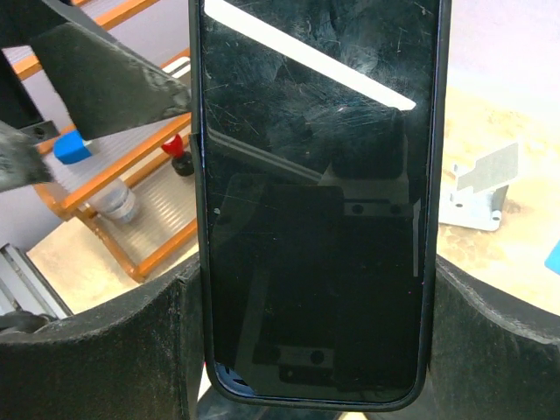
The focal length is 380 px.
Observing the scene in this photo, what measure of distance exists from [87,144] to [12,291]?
0.29m

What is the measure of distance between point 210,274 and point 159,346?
1.27 inches

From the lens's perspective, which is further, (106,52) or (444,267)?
(106,52)

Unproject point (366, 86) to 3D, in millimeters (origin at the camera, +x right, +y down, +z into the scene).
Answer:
(24, -34, 103)

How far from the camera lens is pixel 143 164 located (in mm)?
709

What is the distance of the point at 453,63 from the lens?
662 mm

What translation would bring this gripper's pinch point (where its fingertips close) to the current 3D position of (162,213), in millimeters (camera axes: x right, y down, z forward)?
(-207, -12, 503)

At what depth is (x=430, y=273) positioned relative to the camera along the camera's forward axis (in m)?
0.11

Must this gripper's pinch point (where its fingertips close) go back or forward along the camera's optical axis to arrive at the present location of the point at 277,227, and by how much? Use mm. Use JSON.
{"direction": "back", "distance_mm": 34}

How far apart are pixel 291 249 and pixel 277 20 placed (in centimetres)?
6.4

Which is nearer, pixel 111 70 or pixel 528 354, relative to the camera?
pixel 528 354

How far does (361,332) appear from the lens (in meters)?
0.12

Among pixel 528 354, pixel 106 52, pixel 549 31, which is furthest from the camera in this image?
pixel 549 31

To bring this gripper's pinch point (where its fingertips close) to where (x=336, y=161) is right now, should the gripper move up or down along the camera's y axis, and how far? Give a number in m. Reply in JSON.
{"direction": "up", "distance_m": 0.032}

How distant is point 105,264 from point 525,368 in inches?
25.71

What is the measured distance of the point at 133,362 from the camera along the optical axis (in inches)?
3.17

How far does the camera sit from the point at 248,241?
0.12 meters

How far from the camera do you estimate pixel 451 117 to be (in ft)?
2.08

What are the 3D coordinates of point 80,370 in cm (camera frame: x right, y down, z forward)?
(-3.2, 2.6, 6.4)

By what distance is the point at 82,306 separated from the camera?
0.60 metres

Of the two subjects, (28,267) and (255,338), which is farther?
(28,267)

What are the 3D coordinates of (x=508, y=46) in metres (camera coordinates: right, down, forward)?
(0.363, -0.260, 0.568)

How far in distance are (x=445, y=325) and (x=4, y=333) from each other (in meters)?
0.47

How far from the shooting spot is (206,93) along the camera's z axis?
0.364ft

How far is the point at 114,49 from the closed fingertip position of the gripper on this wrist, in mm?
128

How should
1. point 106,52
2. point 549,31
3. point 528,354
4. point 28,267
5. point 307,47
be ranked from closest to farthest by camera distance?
1. point 528,354
2. point 307,47
3. point 106,52
4. point 549,31
5. point 28,267

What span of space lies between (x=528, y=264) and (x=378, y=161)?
477 millimetres
